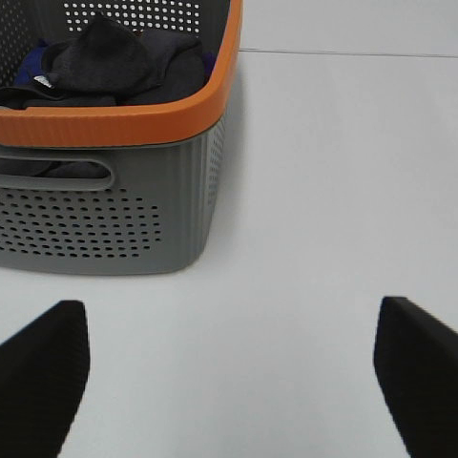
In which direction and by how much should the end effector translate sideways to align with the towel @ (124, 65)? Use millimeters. left: 95 mm
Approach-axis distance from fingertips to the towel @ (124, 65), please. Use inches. 14.3 in
